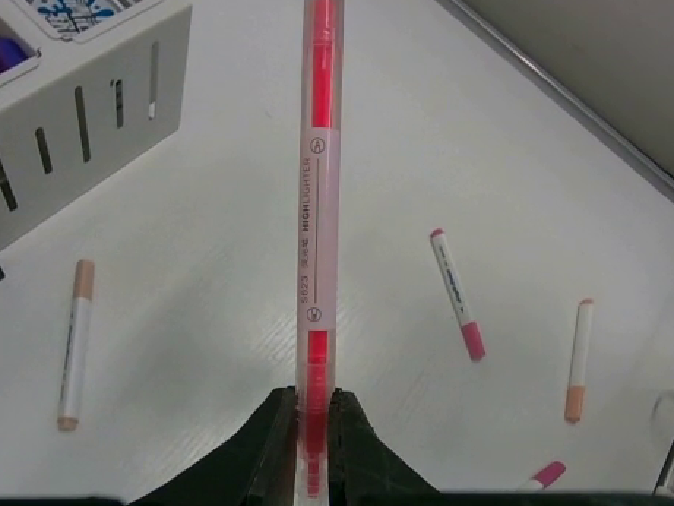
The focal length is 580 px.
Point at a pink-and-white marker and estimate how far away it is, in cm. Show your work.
Position in the image: (439, 243)
Edges: (435, 230), (480, 359)
Apparent size = sqrt((480 - 435)**2 + (359 - 230)**2) = 137 px
Real size ~ 12.3 cm
Distance from the camera = focal length * real size / apparent size = 580 * 12.3 / 137 = 52.1 cm
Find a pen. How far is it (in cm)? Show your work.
Position in the image: (72, 383)
Edges: (67, 431), (86, 261)
Apparent size = sqrt((86 - 67)**2 + (431 - 261)**2) = 171 px
Real size ~ 12.4 cm
Distance from the camera = focal length * real size / apparent size = 580 * 12.4 / 171 = 42.1 cm
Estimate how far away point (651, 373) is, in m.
0.55
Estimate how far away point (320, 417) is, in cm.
14.5
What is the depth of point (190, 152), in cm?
48.0
